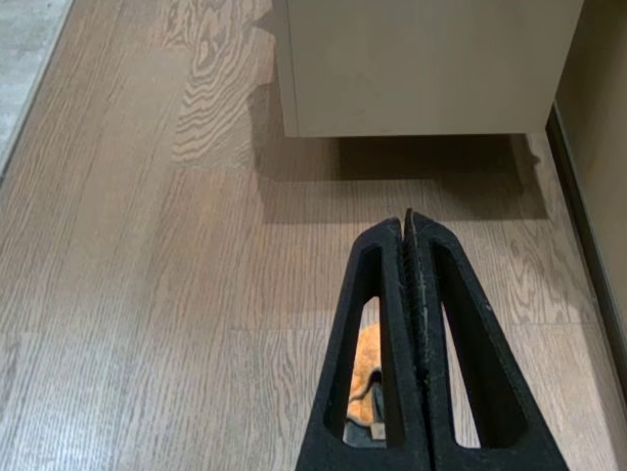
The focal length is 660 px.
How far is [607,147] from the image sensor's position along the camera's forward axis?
855mm

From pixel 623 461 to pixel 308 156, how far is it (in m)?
0.65

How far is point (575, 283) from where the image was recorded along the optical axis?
0.92 m

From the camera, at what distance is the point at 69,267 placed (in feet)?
3.14

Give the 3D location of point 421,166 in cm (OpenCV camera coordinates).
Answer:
(17.5, -11.4, 106.7)

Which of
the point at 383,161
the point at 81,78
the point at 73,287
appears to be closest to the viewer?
the point at 73,287

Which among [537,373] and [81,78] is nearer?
[537,373]

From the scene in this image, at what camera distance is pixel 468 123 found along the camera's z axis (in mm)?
931

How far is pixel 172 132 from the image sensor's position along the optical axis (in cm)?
113.1

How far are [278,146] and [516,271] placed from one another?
44.3 centimetres

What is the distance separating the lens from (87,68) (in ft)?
4.10

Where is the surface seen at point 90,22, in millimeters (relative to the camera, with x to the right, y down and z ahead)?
(-450, -428, 1338)

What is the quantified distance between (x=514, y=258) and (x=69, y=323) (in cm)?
63.9

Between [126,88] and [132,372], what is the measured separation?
58.2 centimetres

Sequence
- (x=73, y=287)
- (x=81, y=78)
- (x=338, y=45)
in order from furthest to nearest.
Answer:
(x=81, y=78) > (x=73, y=287) > (x=338, y=45)

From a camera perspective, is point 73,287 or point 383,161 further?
point 383,161

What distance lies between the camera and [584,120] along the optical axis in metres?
0.94

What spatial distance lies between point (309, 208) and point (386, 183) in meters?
0.13

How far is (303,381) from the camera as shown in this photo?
834 mm

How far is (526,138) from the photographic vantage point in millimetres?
1105

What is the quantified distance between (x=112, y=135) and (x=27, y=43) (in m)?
0.33

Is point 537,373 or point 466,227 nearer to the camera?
point 537,373

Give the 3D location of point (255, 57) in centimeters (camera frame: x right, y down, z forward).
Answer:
(-11.4, -33.8, 125.6)
